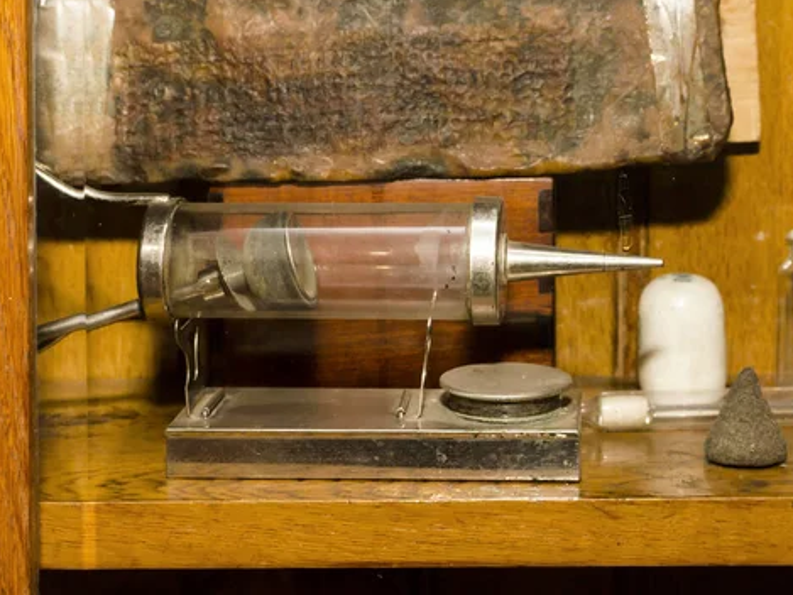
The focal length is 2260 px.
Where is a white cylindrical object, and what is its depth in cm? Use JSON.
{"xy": [682, 342], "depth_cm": 74.3}
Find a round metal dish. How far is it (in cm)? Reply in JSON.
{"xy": [506, 382], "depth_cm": 69.9}
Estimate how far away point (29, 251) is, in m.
0.644
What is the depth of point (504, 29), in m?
0.732
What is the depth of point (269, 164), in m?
0.737
